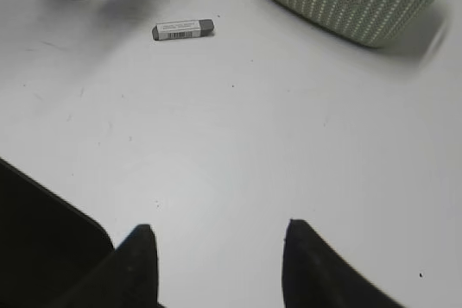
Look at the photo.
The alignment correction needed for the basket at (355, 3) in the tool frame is 13.8 cm to the right and 4.8 cm up.
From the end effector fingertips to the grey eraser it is 36.2 cm.
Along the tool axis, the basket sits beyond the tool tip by 35.0 cm.
